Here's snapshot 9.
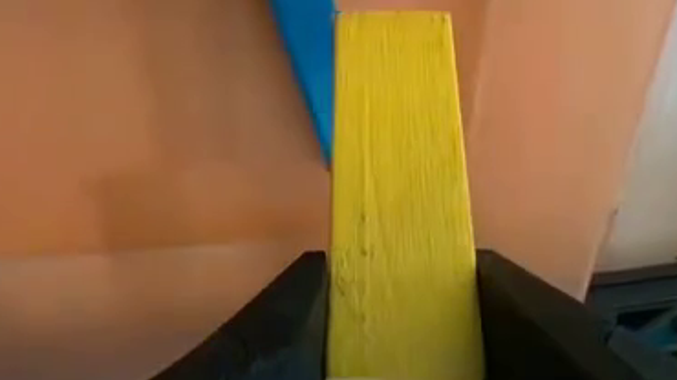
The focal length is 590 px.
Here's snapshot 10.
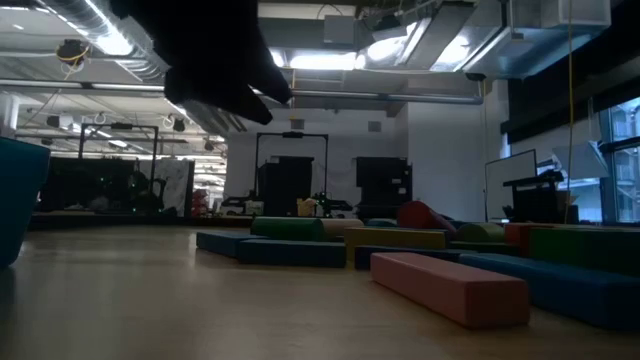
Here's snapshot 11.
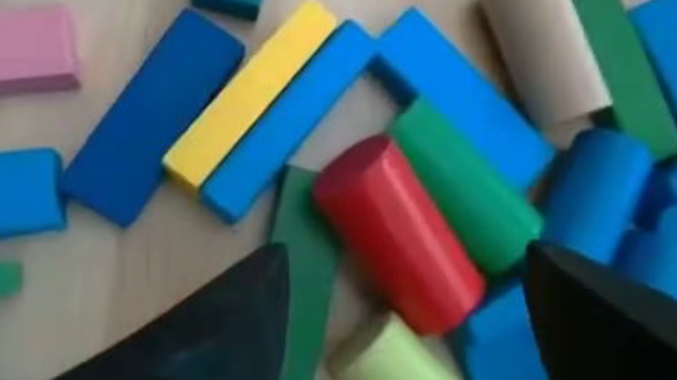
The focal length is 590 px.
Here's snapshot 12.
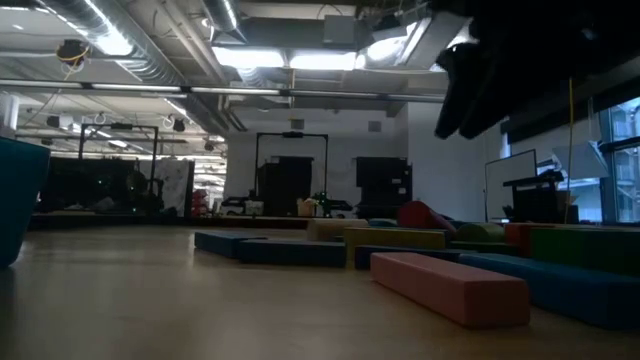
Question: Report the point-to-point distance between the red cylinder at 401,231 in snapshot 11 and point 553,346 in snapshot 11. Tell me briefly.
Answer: About 8.5 cm.

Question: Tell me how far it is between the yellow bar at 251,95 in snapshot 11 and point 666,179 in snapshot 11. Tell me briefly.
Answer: 14.9 cm or so.

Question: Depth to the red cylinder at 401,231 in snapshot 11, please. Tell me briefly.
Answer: Looks like 17.7 cm.

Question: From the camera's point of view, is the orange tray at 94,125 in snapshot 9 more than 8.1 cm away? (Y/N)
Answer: Y

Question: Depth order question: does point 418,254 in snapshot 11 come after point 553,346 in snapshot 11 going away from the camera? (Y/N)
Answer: Y

